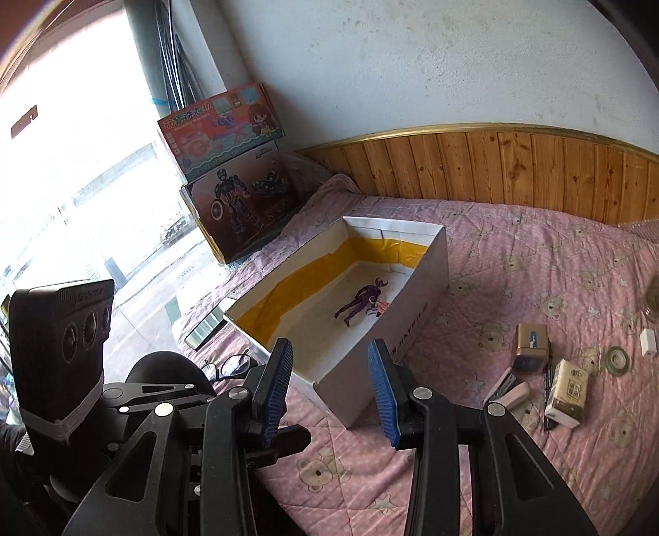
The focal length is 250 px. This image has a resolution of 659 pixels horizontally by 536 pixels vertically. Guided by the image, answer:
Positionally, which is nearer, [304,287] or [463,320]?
[463,320]

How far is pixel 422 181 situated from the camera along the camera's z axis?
2.359 feet

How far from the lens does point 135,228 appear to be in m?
2.317

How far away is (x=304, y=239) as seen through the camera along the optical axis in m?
0.796

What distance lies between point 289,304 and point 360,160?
2.051 ft

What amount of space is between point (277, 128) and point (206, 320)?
0.852 meters

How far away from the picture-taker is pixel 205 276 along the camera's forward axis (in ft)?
2.866

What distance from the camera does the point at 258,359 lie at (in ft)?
1.444

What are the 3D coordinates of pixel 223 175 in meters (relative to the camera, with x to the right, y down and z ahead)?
(-0.385, -0.379, 0.809)

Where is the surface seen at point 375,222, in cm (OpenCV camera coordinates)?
(8.5, -10.5, 45.7)

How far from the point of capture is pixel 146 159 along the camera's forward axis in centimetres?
214.4

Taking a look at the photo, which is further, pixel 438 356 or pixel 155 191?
pixel 155 191

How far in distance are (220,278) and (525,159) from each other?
0.982 m

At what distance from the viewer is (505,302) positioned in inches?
13.53

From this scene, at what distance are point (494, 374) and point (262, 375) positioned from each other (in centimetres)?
31.0

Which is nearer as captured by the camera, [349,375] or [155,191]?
[349,375]

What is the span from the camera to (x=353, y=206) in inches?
34.43
